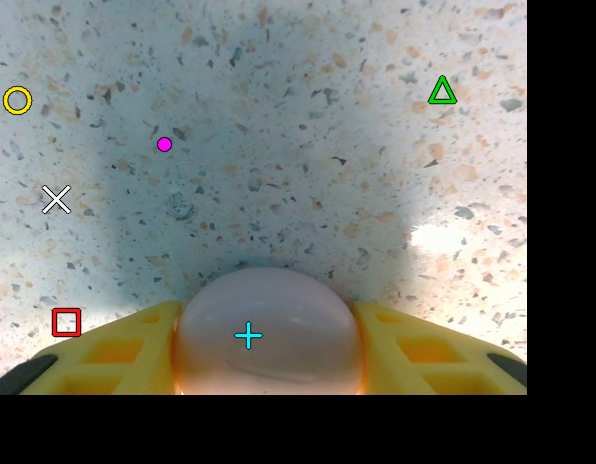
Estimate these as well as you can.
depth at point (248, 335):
73 mm.
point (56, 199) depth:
87 mm.
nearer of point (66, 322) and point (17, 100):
Point (17, 100).
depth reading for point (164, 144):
79 mm.
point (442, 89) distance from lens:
70 mm.
